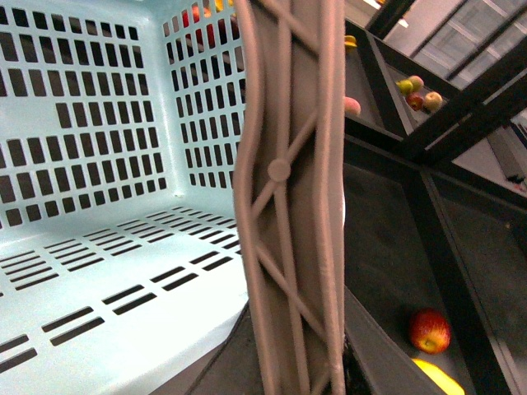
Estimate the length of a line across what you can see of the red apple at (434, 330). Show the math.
Actual size ≈ 8.2 cm
Edges: (409, 330), (450, 330)
Size in pixels = 450 − 409 = 41 px
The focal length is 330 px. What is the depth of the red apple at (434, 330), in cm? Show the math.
Distance = focal length × actual size / size in pixels = 330 × 8.2 / 41 = 66.0 cm
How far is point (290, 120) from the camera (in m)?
0.071
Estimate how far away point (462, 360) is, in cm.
70.4
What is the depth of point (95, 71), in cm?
29.1
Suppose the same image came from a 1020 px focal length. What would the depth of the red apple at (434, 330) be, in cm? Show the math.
Distance = focal length × actual size / size in pixels = 1020 × 8.2 / 41 = 204.0 cm
